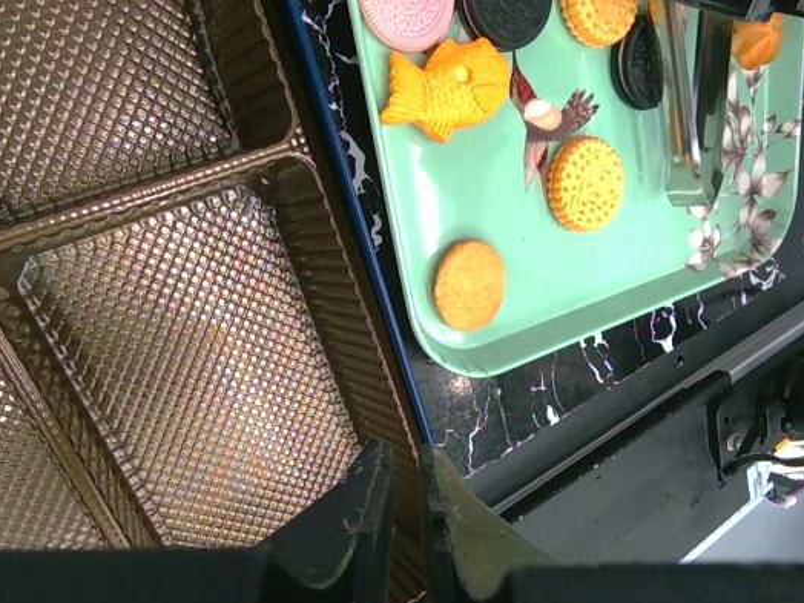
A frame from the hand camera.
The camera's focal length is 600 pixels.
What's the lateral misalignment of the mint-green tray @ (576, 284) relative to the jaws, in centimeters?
9.0 right
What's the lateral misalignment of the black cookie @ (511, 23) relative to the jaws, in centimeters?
4.2 right
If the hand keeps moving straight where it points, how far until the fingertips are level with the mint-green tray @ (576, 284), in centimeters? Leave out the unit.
17.3
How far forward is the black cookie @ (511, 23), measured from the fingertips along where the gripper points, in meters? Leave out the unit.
0.204
